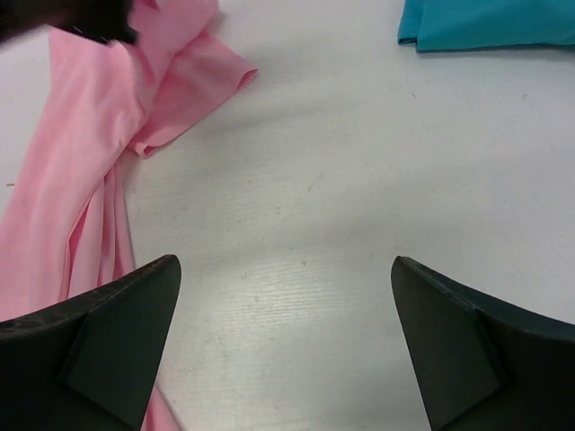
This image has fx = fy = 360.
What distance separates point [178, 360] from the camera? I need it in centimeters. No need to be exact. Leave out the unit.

29

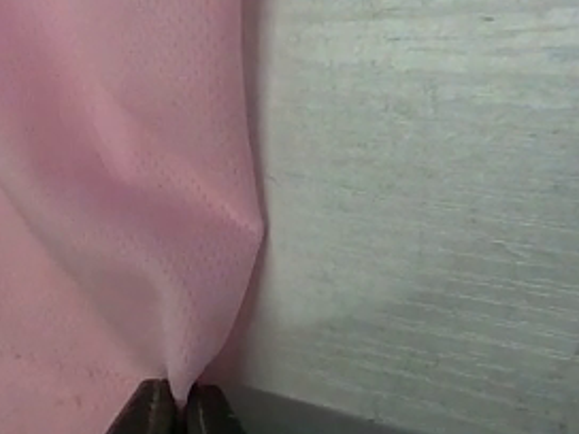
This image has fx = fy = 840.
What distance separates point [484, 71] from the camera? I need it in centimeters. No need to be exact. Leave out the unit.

12

